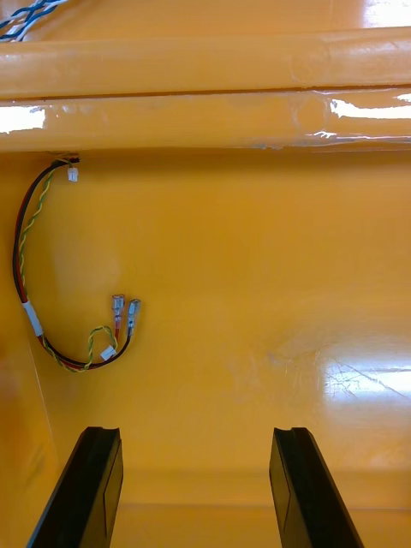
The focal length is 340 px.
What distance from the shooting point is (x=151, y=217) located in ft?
0.607

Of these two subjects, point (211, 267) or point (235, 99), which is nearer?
point (235, 99)

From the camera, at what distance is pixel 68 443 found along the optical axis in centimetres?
24.9

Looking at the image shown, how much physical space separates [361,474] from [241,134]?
26.5 centimetres

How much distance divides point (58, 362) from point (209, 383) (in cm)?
9.9

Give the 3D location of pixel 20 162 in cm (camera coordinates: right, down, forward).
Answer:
(-9.3, -5.8, 17.6)

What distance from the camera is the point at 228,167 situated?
174 millimetres

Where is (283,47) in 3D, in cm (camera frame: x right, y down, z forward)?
(2.5, -6.7, 9.9)

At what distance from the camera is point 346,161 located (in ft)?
0.562

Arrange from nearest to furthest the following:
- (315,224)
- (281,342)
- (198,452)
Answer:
(315,224) < (281,342) < (198,452)

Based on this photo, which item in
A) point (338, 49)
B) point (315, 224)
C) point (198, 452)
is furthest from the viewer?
point (198, 452)

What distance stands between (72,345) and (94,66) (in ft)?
0.543

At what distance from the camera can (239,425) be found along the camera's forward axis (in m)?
0.236

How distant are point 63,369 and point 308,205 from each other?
184 mm

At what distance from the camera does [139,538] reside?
257 mm

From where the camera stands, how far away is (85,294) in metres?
0.203

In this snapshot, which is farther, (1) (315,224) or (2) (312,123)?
(1) (315,224)

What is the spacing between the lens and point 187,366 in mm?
220

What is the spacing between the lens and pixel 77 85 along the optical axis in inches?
4.10

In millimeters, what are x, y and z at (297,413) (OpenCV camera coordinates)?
(68, 97, 231)

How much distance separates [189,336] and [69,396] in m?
0.097

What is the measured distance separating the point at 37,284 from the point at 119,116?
131 mm
